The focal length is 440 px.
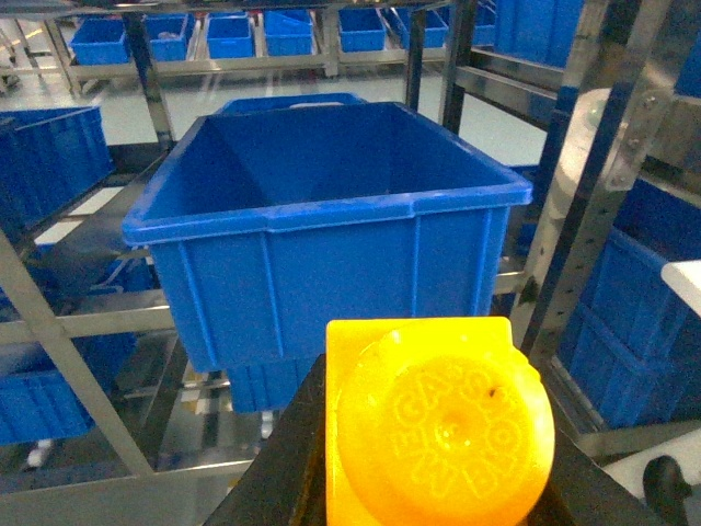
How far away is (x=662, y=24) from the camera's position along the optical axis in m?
0.464

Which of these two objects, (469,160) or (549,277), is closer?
(469,160)

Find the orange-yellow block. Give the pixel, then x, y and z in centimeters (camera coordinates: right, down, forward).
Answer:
(437, 422), at (1.1, 2.1, 6.1)

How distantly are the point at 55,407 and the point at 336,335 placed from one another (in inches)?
39.08

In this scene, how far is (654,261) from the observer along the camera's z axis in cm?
63.9

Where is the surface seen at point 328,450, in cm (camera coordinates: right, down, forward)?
(-0.5, 2.8, 6.9)

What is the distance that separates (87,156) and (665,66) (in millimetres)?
1122

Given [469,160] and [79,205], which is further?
[79,205]

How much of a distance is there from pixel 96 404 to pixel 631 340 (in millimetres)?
853

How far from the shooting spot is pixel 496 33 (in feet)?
3.659

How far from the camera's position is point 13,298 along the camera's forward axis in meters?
0.522

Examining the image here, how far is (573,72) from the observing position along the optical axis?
54.8 cm

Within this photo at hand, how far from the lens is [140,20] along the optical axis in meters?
0.973

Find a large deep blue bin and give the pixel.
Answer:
(328, 208)

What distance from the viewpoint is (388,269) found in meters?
0.415

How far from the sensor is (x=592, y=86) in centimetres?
53.6

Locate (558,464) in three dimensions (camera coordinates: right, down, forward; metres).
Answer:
(0.030, 0.029, 0.068)

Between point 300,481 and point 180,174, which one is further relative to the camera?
point 180,174

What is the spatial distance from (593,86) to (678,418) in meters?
0.601
